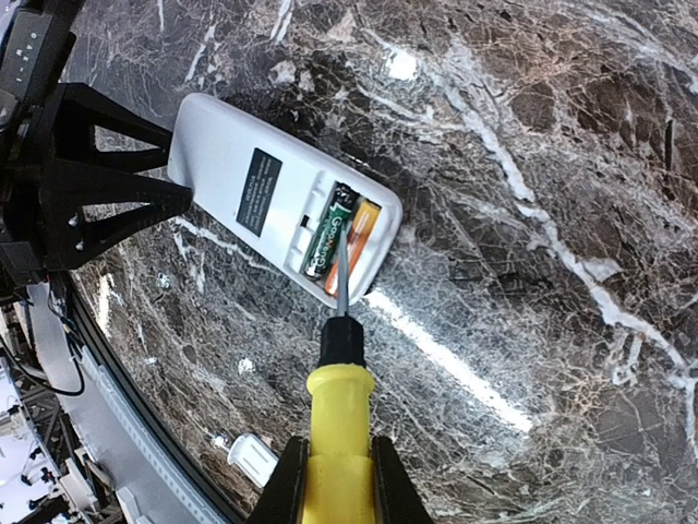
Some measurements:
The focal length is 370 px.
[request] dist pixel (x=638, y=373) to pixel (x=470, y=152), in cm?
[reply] 10.5 cm
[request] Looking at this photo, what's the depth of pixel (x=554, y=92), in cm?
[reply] 10.3 cm
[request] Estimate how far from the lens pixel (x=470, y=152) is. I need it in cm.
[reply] 12.4 cm
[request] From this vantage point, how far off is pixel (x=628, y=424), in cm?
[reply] 10.8 cm
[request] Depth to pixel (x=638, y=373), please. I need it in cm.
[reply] 10.4 cm
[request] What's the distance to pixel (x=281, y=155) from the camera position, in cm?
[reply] 14.6 cm
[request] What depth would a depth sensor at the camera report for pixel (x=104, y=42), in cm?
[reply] 24.9 cm
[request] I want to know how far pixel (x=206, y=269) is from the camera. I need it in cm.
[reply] 22.0 cm
